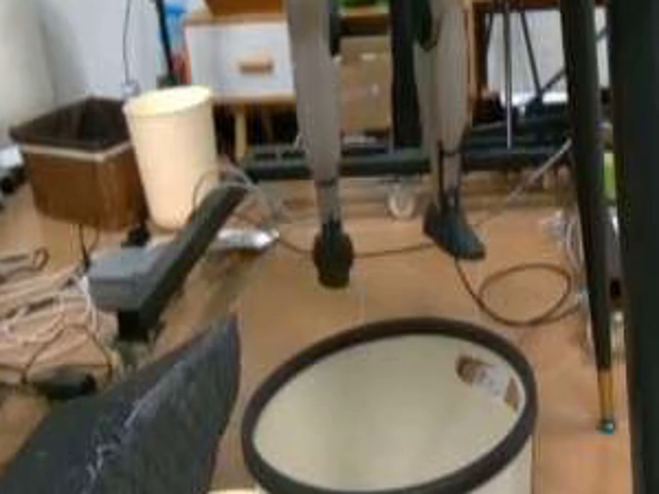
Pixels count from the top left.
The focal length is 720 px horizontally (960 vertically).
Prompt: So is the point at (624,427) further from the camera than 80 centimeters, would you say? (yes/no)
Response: Yes

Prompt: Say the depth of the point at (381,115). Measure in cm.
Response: 231.7 centimeters

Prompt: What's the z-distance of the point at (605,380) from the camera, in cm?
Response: 116.4 centimeters

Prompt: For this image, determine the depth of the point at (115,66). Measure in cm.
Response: 313.6 centimeters

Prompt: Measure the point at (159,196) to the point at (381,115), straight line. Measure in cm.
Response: 69.2 centimeters

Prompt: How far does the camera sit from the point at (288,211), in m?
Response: 2.280 meters

